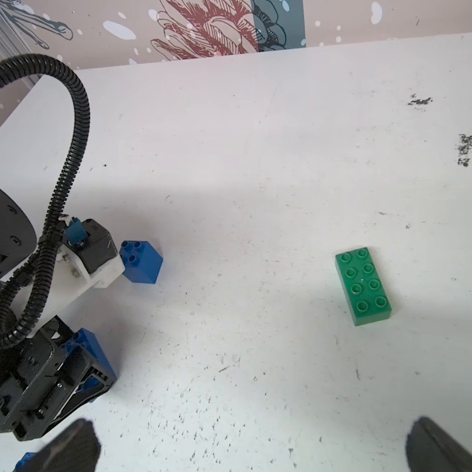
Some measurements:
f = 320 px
[request] Wedging a spacer between the green oblong studded brick at pixel 365,297 and the small blue brick at pixel 142,261, should it be placed just left or right of the small blue brick at pixel 142,261 in the image?
[reply] Right
[request] Splitting the photo down the middle, which half would be wrong to throw away if the green oblong studded brick at pixel 365,297 is needed, left or right?
[reply] Right
[request] To centre the small blue brick at pixel 142,261 in a zoomed-in view, which direction should the image itself be dragged, left or right?
[reply] Right
